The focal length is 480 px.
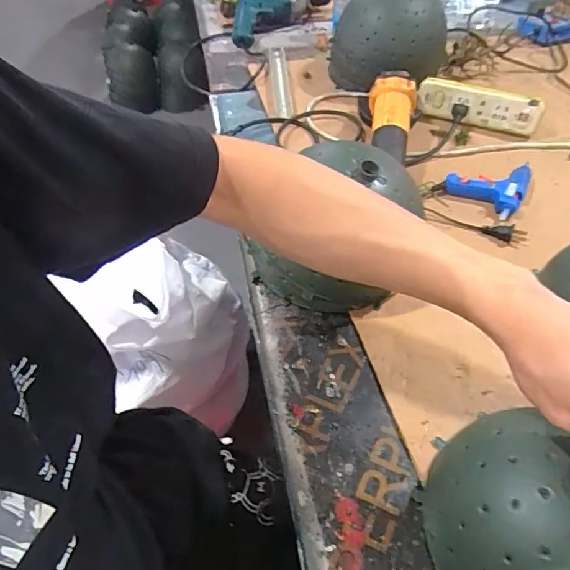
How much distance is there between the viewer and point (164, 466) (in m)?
0.47

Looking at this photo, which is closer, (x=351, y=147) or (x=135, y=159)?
(x=135, y=159)

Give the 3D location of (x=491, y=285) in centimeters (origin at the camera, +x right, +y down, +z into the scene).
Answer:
(14.0, 0.1, 32.3)

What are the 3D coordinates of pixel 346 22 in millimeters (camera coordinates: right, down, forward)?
(111, -477, 866)

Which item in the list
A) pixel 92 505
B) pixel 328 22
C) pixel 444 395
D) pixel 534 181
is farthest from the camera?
pixel 328 22

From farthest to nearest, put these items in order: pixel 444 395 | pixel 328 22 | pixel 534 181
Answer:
pixel 328 22 > pixel 534 181 > pixel 444 395

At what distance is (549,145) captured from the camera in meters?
0.80

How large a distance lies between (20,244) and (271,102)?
2.390ft

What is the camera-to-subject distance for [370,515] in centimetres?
42.6

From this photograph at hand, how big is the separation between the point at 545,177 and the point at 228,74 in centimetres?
65.7

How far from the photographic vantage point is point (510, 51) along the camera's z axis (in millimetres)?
993

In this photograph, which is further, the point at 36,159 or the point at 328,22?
the point at 328,22

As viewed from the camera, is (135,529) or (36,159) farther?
(135,529)

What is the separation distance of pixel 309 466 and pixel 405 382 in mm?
138

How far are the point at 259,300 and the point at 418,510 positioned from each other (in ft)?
0.95

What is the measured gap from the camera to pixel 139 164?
30.9cm

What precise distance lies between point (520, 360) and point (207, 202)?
0.25 m

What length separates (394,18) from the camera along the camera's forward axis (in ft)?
2.68

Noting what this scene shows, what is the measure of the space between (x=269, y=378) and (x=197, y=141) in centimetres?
27.2

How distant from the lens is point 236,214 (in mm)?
373

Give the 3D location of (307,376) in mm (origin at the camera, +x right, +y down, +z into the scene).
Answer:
(24, 100, 519)

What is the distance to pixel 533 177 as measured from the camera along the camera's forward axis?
73.5 cm

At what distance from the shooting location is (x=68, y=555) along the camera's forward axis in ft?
1.19
